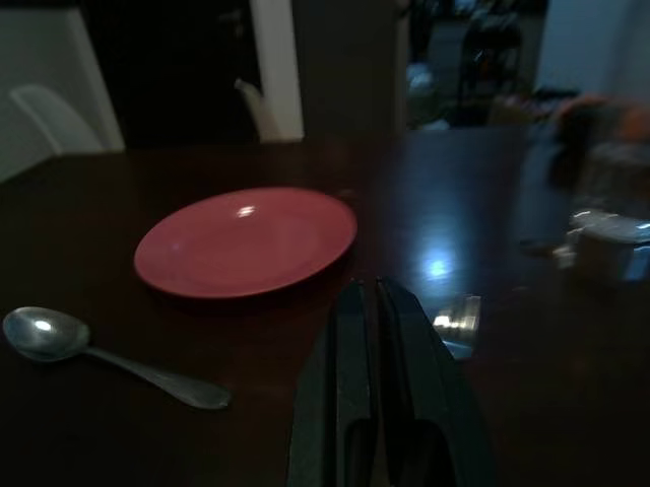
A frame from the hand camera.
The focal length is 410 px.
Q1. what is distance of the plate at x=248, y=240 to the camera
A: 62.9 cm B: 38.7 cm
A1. B

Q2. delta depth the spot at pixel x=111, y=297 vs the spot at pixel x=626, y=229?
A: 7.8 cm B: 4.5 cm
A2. B

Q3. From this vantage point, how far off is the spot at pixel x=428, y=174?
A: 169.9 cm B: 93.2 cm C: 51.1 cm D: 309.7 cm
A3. C

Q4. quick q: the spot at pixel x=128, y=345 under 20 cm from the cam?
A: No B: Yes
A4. A

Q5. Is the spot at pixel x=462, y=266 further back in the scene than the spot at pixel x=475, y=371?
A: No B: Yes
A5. B

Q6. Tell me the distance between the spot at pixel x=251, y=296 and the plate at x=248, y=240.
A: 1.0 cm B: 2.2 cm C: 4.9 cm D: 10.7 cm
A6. D

